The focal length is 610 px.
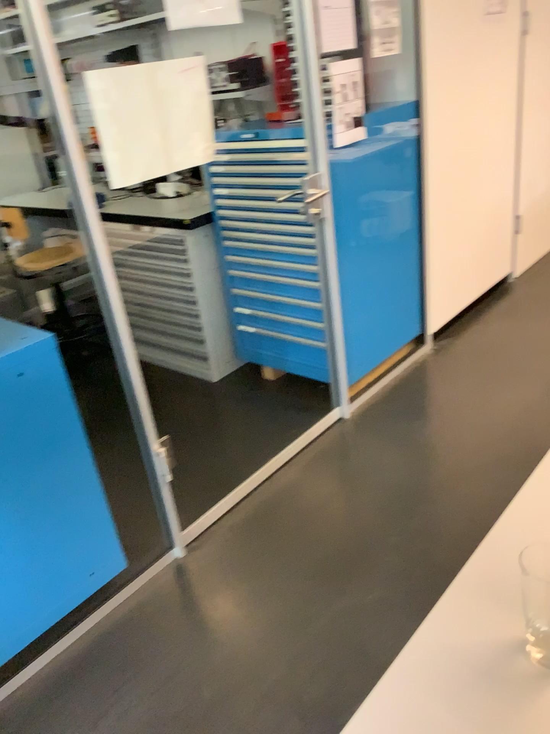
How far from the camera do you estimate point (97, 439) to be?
2963 millimetres

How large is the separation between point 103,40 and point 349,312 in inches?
101

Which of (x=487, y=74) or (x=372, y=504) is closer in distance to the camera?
(x=372, y=504)

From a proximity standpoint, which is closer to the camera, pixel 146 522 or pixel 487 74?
pixel 146 522

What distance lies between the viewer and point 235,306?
323cm

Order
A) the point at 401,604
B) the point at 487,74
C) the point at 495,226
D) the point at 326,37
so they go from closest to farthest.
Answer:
the point at 401,604 < the point at 326,37 < the point at 487,74 < the point at 495,226

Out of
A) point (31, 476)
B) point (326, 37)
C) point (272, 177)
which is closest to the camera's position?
point (31, 476)

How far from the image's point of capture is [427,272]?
3113 millimetres

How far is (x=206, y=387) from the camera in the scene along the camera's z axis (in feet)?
10.7

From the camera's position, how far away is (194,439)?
2.83m

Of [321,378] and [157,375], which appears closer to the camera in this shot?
[321,378]

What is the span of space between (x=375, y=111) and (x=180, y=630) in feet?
7.01

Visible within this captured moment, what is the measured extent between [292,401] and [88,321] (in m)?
1.63

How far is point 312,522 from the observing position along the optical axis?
2209 millimetres

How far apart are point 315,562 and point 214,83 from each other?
2.36 meters

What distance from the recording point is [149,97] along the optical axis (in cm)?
171

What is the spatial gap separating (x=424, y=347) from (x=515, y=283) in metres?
1.07

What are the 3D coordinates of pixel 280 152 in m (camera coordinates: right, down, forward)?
(0.03, -0.88, 2.59)

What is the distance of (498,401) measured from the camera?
2742mm

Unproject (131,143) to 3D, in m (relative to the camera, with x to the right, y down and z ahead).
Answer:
(-0.40, -0.60, 1.70)

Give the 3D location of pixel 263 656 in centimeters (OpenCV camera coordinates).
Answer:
(-3, 84, 173)

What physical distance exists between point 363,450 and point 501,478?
56 cm

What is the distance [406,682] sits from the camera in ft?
2.67
